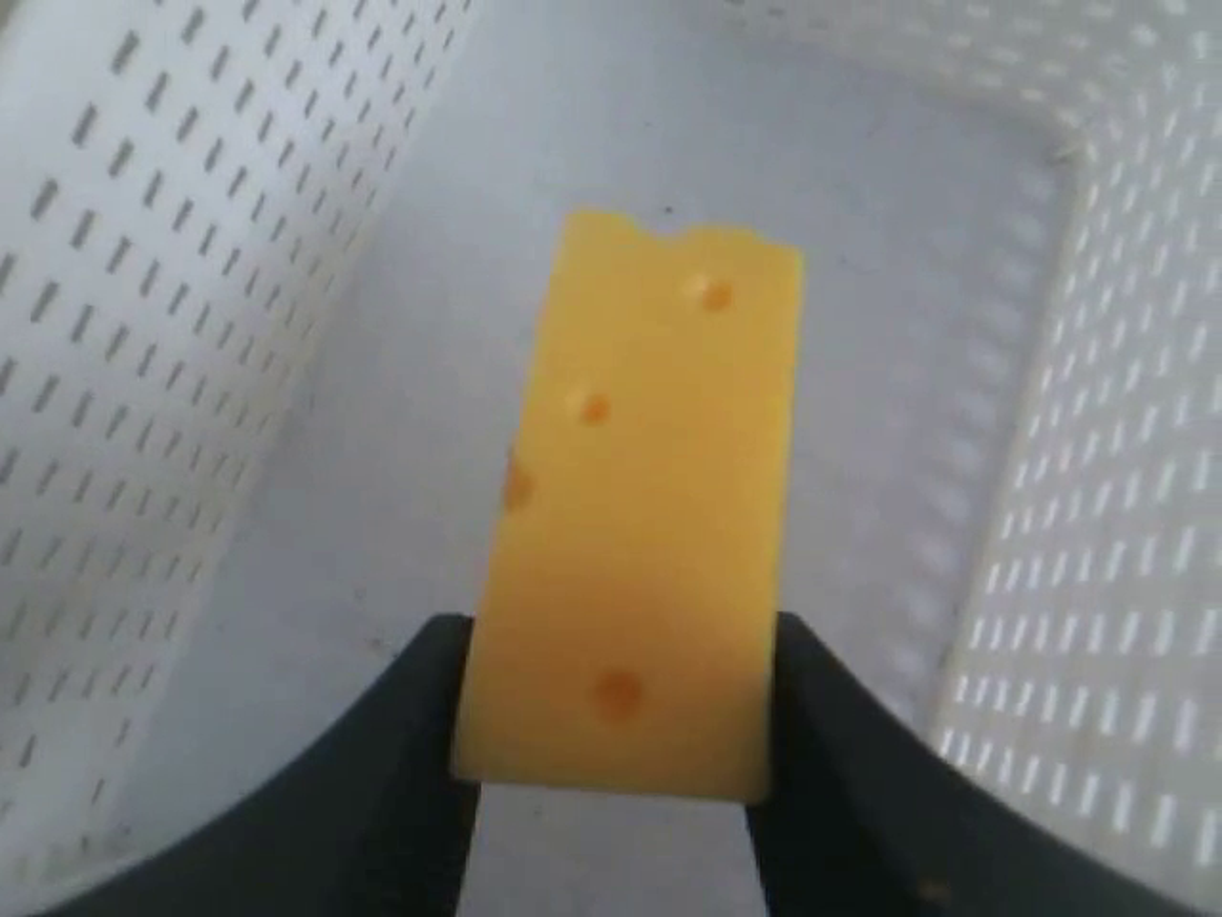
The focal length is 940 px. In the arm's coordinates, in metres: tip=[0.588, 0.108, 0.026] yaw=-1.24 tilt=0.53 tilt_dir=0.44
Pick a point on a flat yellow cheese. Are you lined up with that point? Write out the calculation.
Flat yellow cheese: pixel (648, 442)
Spot straight below the gripper: (619, 686)
Gap right in the image: about 0.003 m
Gap up in the image: about 0.028 m
Image right, in the arm's axes = (cos(yaw), sin(yaw)) = (cos(-1.24), sin(-1.24)) = (0.325, -0.946)
Image up, in the arm's axes = (-sin(yaw), cos(yaw)) = (0.946, 0.325)
Move = gap right * image right + gap up * image up = 0.003 * (0.325, -0.946) + 0.028 * (0.946, 0.325) = (0.027, 0.006) m
Target = tip + move = (0.588, 0.108) + (0.027, 0.006) = (0.615, 0.114) m
Distance to move = sqrt(0.027^2 + 0.006^2) = 0.028 m
Lined up (within 0.02 m)? 0.028 >= 0.02, so no
